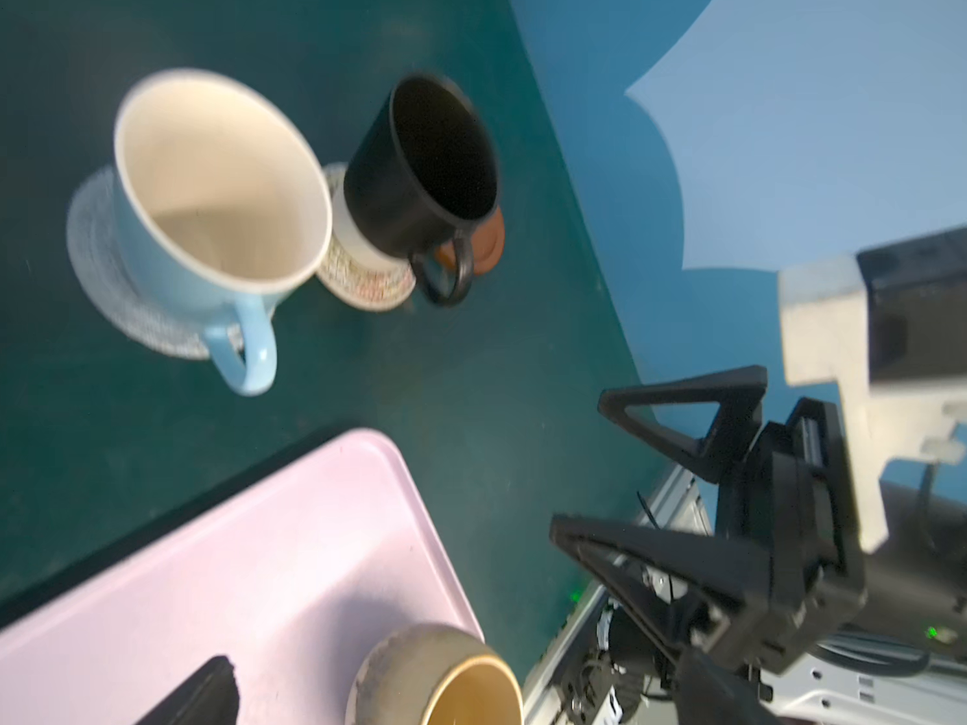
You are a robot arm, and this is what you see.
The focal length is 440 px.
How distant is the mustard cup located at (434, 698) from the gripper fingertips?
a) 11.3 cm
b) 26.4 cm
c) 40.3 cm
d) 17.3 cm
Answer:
d)
